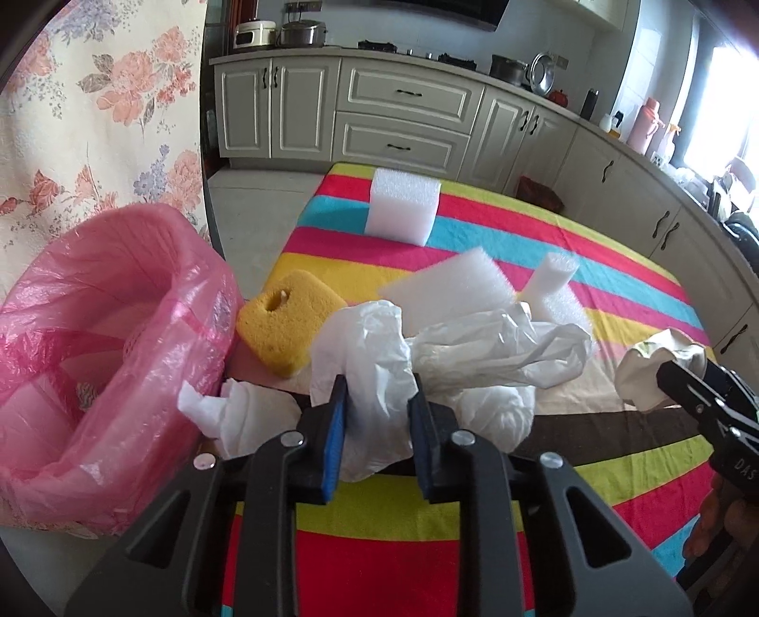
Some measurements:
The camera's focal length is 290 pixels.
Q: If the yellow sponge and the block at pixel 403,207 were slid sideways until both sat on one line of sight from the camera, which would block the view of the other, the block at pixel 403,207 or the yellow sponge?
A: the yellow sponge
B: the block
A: A
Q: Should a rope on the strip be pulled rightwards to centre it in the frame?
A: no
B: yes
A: A
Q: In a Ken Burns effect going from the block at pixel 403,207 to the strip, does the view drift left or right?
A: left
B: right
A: B
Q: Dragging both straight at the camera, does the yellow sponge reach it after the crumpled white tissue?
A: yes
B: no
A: A
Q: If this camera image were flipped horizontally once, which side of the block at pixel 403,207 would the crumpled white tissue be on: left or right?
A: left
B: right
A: B
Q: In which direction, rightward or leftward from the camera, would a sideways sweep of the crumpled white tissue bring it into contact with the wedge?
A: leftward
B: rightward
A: B
